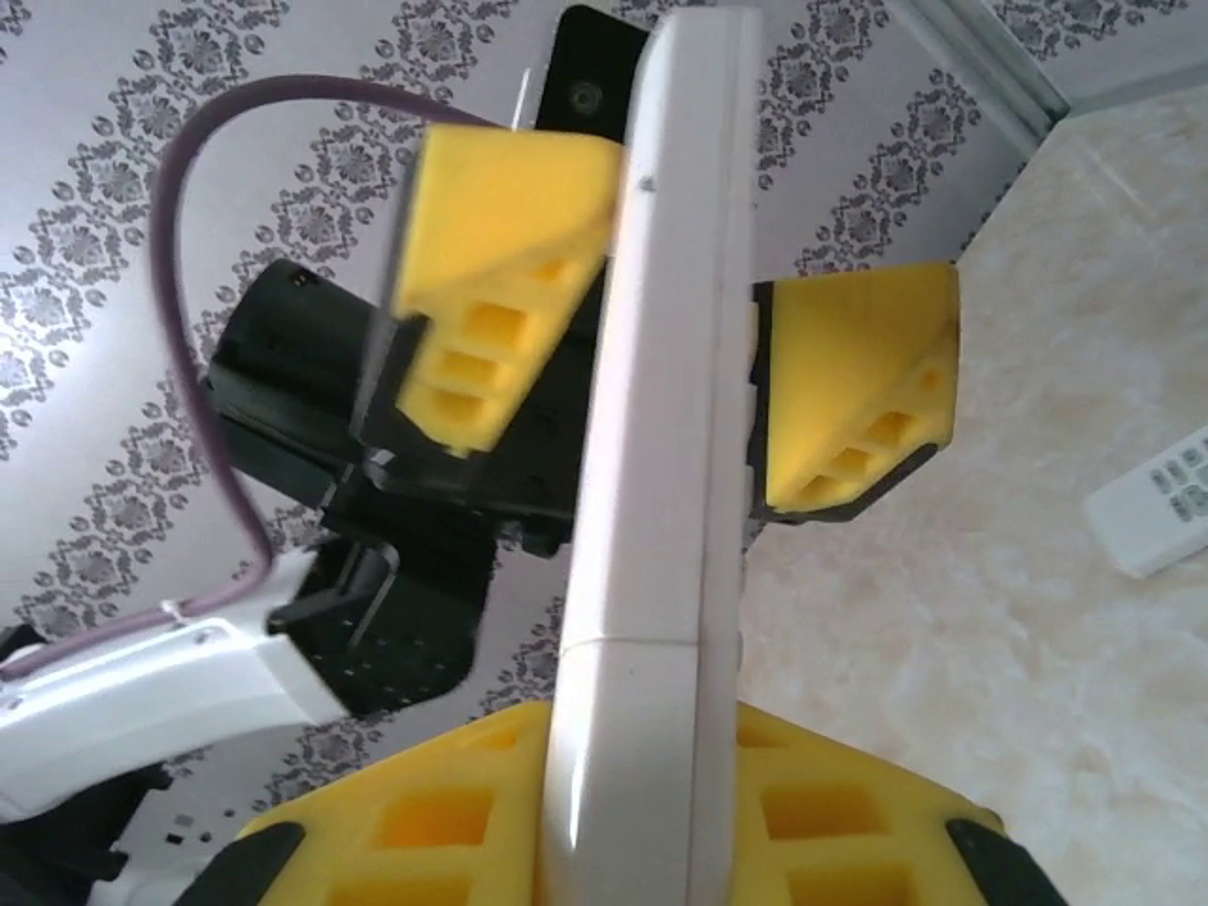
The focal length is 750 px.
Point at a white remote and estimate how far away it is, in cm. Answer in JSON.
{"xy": [1146, 518], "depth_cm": 37.2}
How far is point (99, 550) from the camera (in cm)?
64.2
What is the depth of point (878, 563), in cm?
53.9
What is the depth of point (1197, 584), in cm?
34.9
